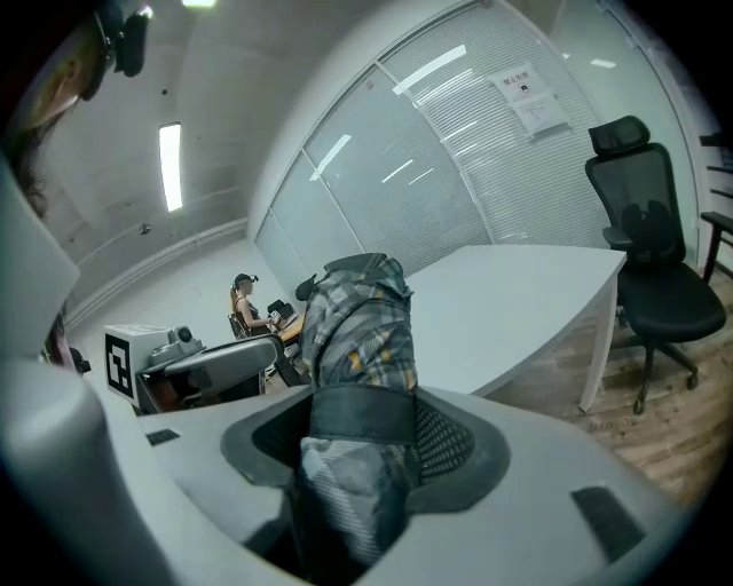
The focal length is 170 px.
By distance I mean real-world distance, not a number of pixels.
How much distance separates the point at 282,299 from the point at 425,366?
3.077 meters

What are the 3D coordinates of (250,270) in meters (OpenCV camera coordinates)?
(-2.031, -0.450, 2.669)

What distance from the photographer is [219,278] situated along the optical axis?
2.338 metres

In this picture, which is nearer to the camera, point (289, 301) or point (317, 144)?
point (317, 144)

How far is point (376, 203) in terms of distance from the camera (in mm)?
1350

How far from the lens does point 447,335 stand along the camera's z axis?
41.5cm

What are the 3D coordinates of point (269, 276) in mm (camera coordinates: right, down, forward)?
(-1747, -362, 2862)

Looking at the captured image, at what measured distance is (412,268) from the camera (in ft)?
4.892

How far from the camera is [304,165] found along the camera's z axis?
1471 mm

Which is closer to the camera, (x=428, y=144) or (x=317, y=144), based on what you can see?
(x=428, y=144)

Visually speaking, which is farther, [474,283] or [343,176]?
[343,176]

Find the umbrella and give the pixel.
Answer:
(354, 343)

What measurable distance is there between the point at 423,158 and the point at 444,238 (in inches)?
23.78

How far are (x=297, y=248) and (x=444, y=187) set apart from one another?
1.868 metres

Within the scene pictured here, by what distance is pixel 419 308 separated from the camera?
646 mm

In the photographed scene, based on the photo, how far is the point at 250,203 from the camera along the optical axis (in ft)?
7.239

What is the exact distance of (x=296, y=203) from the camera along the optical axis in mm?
1782

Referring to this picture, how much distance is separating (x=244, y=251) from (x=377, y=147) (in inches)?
108.72
